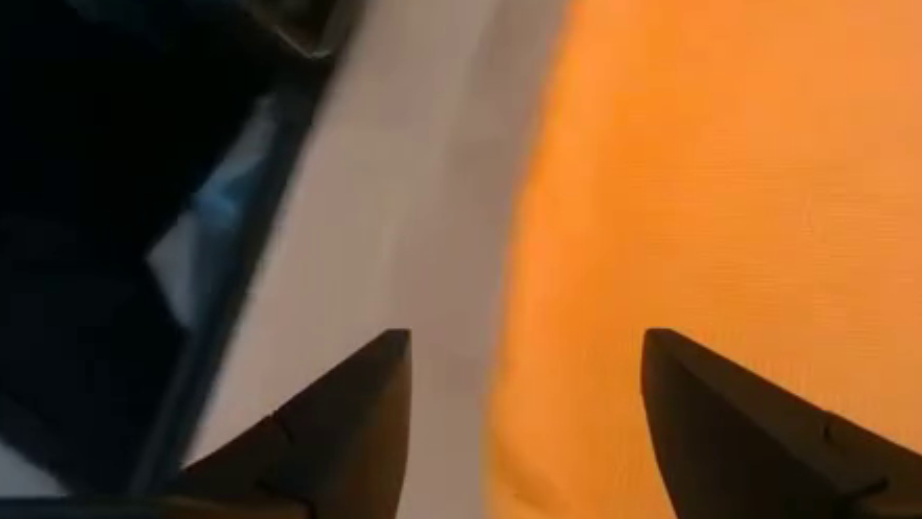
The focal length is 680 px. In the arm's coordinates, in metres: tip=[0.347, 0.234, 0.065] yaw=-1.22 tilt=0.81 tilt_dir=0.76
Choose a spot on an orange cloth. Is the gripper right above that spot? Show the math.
Orange cloth: at (839, 181)
Spot straight below the gripper: (628, 406)
Offset right in the image ≈ 0.057 m
Offset up in the image ≈ 0.051 m
Image right, in the arm's axes = (cos(yaw), sin(yaw)) = (cos(-1.22), sin(-1.22)) = (0.344, -0.939)
Image up, in the arm's axes = (-sin(yaw), cos(yaw)) = (0.939, 0.344)
Move = offset right * image right + offset up * image up = 0.057 * (0.344, -0.939) + 0.051 * (0.939, 0.344) = (0.067, -0.036) m
New position = tip + move = (0.347, 0.234) + (0.067, -0.036) = (0.414, 0.198) m
Length of the move = sqrt(0.067^2 + (-0.036)^2) = 0.076 m
Lined up (within 0.02 m)? 0.076 >= 0.02, so no
